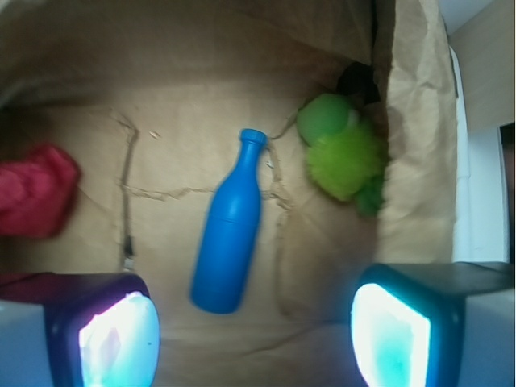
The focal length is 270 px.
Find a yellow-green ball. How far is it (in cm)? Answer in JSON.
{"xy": [344, 159], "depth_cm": 14.3}
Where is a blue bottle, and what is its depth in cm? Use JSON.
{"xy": [226, 249], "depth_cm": 15.3}
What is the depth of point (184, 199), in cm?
17.8
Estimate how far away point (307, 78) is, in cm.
17.9
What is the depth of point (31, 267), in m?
0.171
